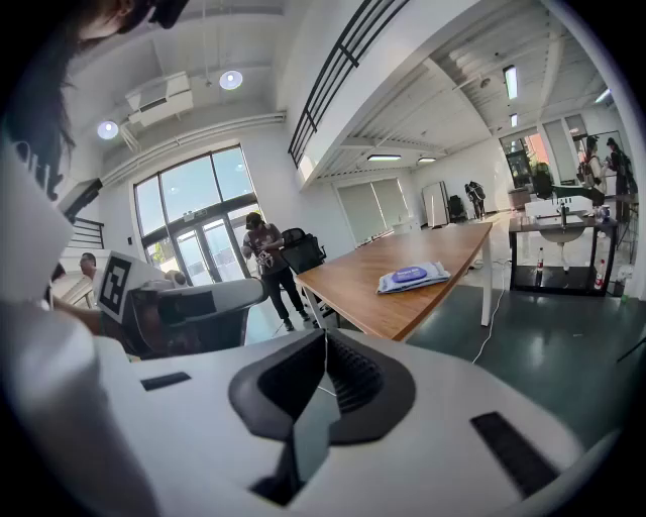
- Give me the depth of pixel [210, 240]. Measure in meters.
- 3.639 m
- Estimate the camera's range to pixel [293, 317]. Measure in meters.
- 2.259 m
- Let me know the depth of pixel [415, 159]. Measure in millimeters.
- 4382 mm
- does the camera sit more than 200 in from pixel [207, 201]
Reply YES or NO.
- NO
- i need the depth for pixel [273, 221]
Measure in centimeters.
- 397.5 cm
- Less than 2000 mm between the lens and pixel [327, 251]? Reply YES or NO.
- NO
